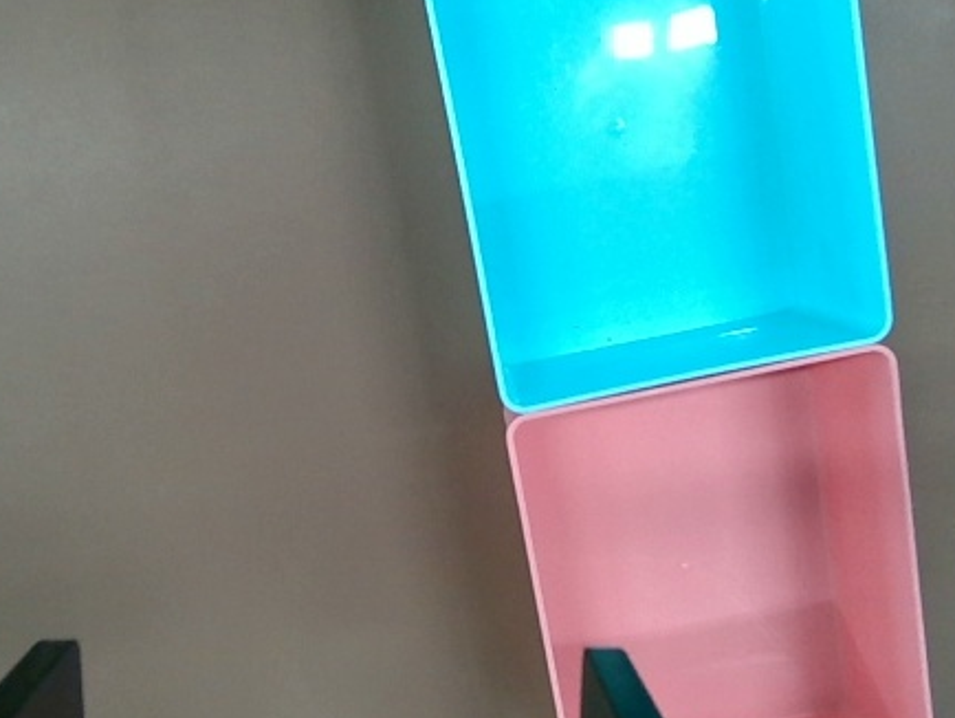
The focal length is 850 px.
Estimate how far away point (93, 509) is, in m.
0.631
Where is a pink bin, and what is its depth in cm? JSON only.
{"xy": [720, 527], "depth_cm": 63.6}
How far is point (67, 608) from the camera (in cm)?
64.3
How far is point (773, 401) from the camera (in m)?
0.621
